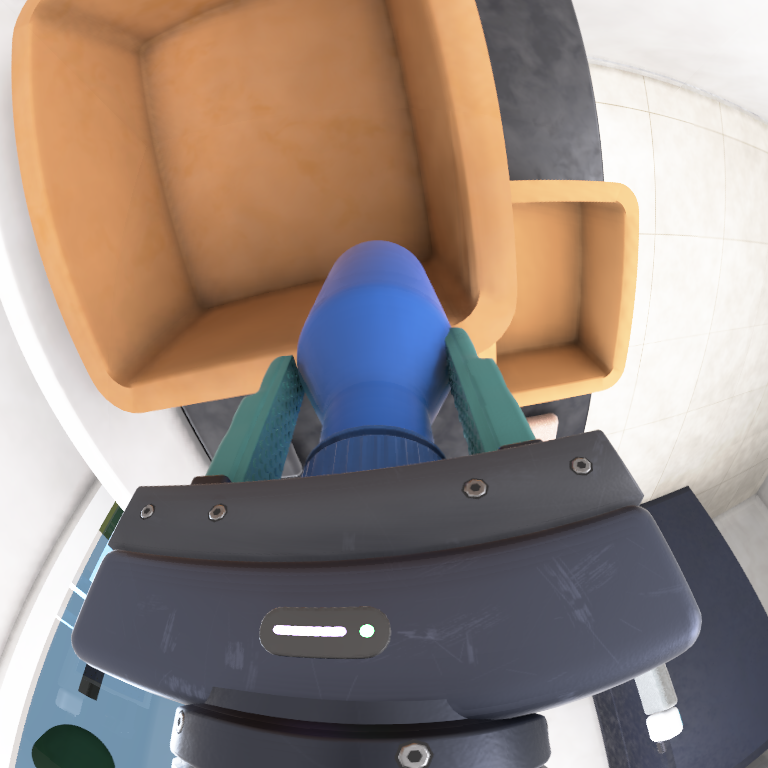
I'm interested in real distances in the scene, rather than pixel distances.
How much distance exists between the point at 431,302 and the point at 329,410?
64 millimetres

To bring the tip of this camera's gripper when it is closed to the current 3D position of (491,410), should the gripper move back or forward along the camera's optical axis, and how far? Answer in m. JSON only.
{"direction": "back", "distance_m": 0.059}

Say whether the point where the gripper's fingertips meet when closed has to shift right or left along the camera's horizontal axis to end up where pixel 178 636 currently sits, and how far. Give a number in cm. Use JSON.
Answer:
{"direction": "left", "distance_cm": 2.6}

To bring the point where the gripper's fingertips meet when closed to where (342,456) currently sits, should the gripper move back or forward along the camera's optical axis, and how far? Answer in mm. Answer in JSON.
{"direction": "back", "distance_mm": 73}

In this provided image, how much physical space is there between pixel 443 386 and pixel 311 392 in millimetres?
50

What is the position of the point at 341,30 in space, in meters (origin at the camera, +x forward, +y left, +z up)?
(0.282, 0.054, 0.449)

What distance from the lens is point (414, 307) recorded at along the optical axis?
13.1cm

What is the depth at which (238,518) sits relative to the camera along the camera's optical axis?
61mm

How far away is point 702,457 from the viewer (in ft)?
6.777

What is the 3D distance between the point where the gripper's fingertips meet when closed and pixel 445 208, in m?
0.218

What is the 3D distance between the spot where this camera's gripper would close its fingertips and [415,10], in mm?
294

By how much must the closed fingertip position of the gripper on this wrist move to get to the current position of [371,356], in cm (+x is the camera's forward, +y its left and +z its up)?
(-3.8, -0.2, -0.1)

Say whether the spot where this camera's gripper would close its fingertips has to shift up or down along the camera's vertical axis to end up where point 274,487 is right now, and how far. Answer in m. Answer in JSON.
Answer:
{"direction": "down", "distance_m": 0.031}

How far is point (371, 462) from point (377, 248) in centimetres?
15.8

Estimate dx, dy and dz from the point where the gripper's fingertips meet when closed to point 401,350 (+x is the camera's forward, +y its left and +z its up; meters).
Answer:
(-0.035, -0.012, 0.001)

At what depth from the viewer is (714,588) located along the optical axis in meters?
1.422

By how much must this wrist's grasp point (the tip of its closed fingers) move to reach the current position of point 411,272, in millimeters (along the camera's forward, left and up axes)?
(15, -20, 45)

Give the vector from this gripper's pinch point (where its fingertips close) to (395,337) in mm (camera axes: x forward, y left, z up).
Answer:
(-32, -10, 6)

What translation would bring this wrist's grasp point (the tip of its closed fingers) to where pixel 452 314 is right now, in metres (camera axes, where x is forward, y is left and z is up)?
(0.126, -0.062, 0.047)

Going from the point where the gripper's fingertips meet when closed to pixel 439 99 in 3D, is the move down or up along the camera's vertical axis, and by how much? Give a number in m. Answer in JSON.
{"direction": "up", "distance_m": 0.205}
